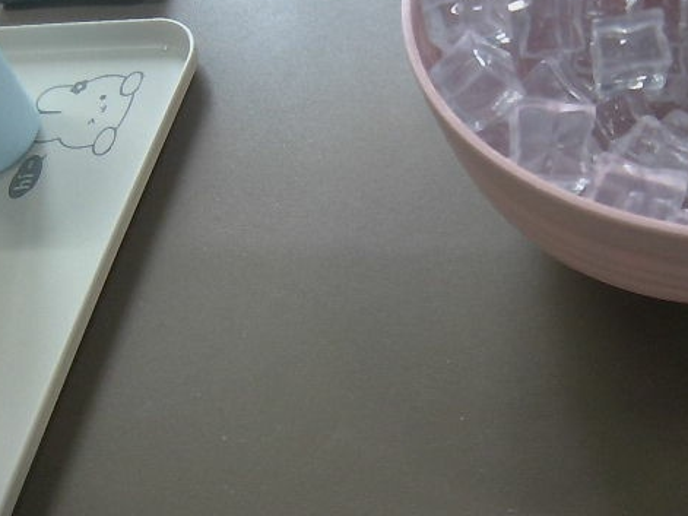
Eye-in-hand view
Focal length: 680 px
Q1. I'd like the distance from the camera to point 625,222. Give it in metres.
A1. Approx. 0.160 meters.

Q2. Determine whether point 177,420 or point 16,117 is closer to the camera.
A2. Point 177,420.

Q3. Camera-wise, point 195,335 or point 238,161, which is closer?
A3. Point 195,335.

